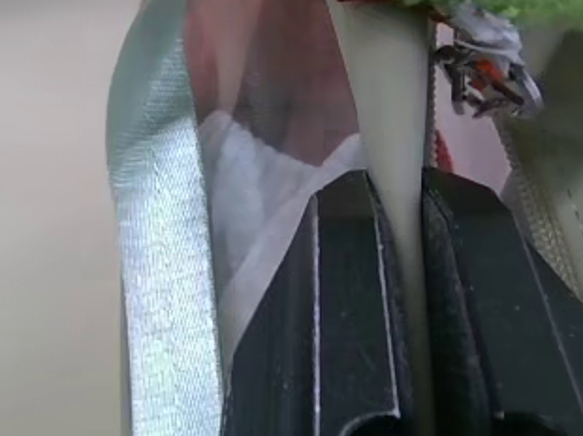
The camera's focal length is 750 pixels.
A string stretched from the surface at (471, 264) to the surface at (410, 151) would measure 0.020 m.
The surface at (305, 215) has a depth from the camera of 0.076 m.
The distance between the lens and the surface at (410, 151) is 0.085 m.
